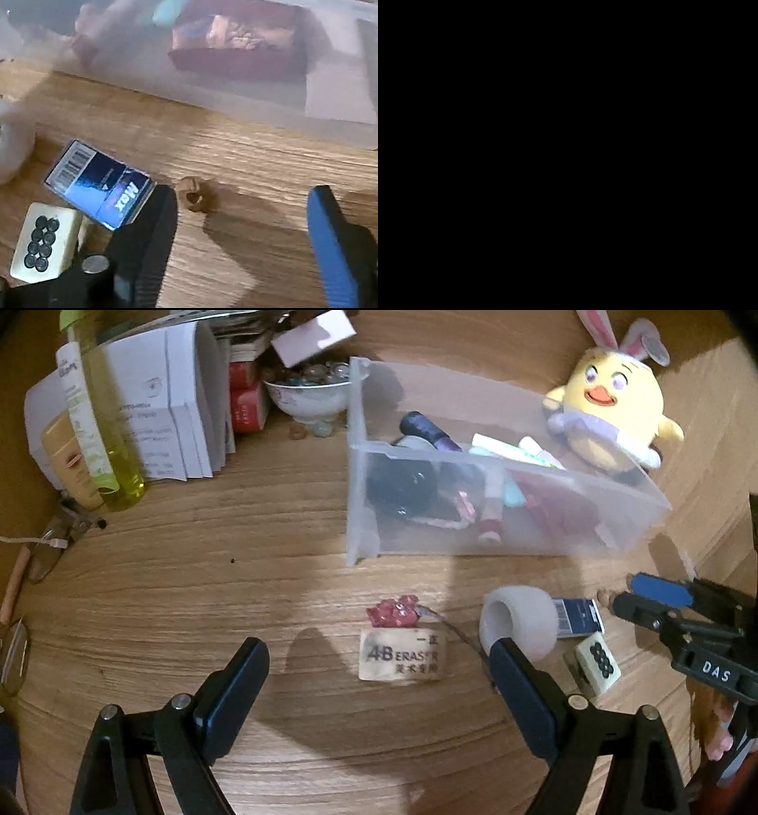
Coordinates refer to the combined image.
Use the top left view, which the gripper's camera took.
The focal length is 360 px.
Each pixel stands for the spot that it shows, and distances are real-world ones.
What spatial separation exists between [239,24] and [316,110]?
0.155ft

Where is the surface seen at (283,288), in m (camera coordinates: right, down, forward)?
(0.032, 0.049, 0.120)

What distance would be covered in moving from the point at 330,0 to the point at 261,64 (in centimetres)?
3.9

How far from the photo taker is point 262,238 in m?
0.13

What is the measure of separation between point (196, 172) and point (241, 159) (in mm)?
20

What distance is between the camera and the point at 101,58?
0.546 ft

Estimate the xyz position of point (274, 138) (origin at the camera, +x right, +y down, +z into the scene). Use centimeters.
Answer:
(3.7, -0.7, 15.2)

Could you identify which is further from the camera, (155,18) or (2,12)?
(2,12)

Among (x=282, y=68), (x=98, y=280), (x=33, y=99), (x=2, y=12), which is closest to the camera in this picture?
(x=98, y=280)

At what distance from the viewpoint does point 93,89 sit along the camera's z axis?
191 millimetres

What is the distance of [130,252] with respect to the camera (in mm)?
85

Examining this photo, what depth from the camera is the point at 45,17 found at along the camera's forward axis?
155 mm

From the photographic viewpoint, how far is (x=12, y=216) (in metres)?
0.16

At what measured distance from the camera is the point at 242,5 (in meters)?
0.10

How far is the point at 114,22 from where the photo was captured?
135 millimetres

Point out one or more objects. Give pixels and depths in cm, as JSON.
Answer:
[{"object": "small brown bead", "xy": [196, 192], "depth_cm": 14.3}, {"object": "red packet", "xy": [240, 47], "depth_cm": 11.7}]

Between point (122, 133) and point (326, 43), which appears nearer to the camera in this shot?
point (326, 43)

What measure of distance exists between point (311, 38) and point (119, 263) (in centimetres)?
8.1
